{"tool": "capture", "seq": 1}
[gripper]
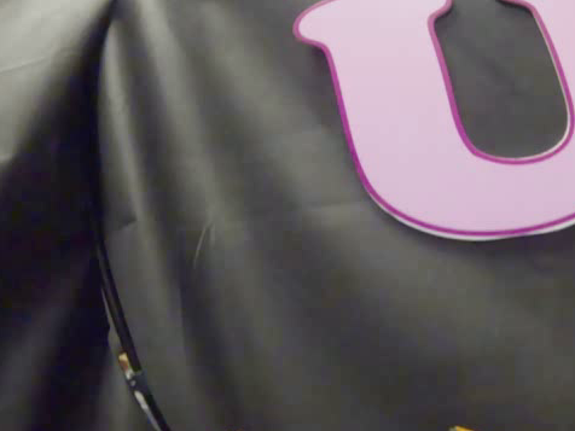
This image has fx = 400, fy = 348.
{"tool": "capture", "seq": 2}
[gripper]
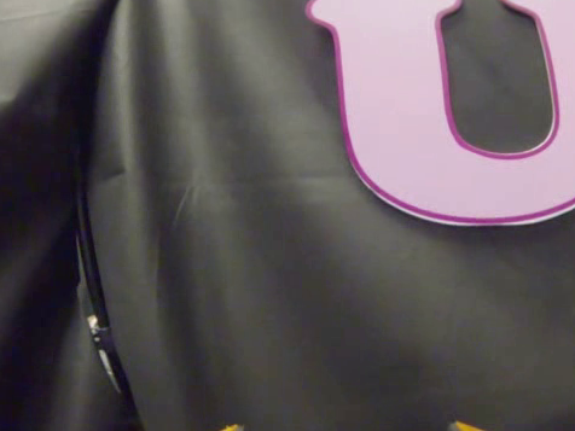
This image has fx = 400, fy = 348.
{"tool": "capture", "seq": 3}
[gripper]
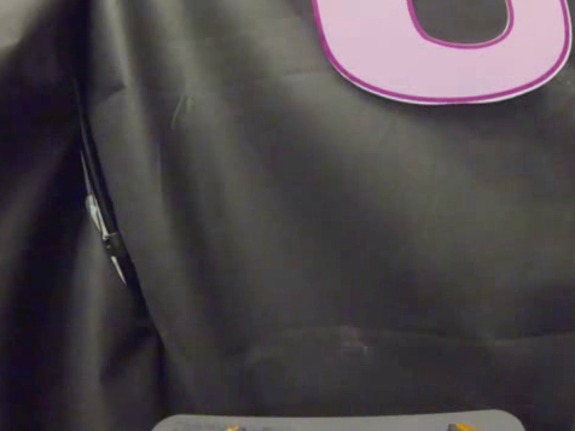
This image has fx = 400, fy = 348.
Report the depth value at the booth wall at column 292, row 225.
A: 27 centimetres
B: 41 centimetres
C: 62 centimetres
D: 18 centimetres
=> B
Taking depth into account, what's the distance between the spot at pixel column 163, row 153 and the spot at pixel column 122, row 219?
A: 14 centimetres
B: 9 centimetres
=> B
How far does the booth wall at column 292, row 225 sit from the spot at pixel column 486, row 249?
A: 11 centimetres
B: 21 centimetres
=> B
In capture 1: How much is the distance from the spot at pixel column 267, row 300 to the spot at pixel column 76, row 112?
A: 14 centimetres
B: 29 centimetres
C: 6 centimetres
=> B
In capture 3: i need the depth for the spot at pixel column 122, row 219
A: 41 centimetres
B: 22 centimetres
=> A
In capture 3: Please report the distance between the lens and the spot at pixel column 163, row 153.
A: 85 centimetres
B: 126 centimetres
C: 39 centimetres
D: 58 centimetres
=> C
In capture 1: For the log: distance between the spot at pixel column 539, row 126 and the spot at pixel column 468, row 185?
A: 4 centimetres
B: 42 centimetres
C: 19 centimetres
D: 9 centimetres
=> D
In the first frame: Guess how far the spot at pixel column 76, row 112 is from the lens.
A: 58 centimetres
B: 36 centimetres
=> B
